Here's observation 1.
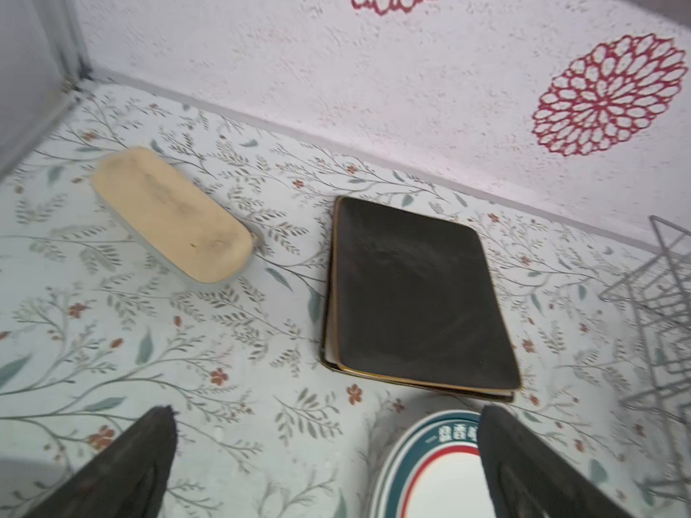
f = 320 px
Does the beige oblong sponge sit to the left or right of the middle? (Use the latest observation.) left
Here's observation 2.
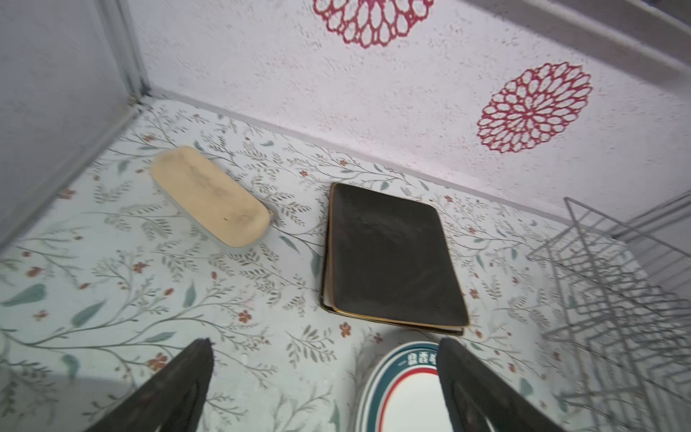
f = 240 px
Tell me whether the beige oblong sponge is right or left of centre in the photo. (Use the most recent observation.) left
